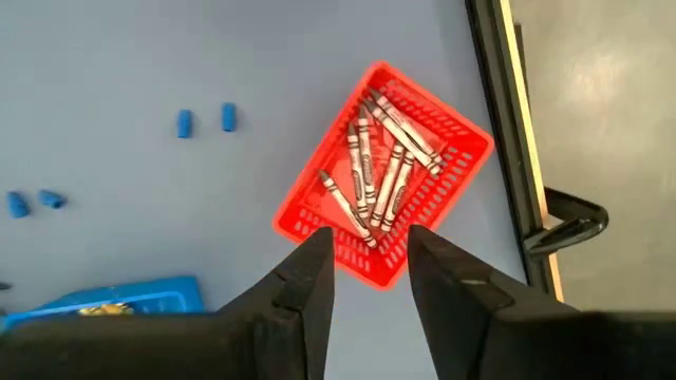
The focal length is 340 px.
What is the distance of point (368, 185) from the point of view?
317 mm

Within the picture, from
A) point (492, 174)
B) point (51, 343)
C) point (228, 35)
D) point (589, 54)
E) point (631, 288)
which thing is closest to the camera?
point (51, 343)

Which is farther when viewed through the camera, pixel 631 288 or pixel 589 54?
pixel 631 288

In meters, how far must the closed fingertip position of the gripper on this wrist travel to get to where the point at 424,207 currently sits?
0.203

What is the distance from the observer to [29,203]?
31.9 centimetres

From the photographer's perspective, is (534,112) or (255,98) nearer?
(255,98)

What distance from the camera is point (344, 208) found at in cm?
32.1

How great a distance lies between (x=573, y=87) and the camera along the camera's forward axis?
1.153m

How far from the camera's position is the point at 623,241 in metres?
1.283

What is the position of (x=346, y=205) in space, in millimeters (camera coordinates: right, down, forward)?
(9, 16, 321)

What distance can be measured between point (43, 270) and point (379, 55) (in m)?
0.381

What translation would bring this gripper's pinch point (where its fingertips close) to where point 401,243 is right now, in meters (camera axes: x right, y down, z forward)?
(0.046, 0.030, 0.193)

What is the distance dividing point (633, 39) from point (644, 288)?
3.052ft

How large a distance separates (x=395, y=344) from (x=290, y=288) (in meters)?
0.338

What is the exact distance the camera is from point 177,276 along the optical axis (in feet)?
1.112

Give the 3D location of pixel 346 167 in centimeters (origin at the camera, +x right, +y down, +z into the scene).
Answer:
(0.9, -1.9, 32.1)

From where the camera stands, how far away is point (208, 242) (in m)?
0.334

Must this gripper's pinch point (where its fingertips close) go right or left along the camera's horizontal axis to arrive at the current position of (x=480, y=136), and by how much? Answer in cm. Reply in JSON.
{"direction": "right", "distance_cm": 9.9}

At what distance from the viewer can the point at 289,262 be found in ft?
0.260

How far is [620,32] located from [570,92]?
0.230 m

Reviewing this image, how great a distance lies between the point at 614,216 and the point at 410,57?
137.2cm

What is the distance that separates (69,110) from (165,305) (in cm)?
20.2

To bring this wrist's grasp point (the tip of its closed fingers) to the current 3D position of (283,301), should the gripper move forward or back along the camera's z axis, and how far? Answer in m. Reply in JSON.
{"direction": "back", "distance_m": 0.047}

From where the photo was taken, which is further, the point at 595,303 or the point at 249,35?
the point at 595,303

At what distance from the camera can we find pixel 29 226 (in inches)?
12.76

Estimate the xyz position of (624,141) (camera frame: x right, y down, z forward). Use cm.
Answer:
(100.6, -16.1, 119.7)

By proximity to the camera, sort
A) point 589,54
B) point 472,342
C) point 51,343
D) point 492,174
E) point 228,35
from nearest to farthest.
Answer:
point 51,343
point 472,342
point 228,35
point 492,174
point 589,54
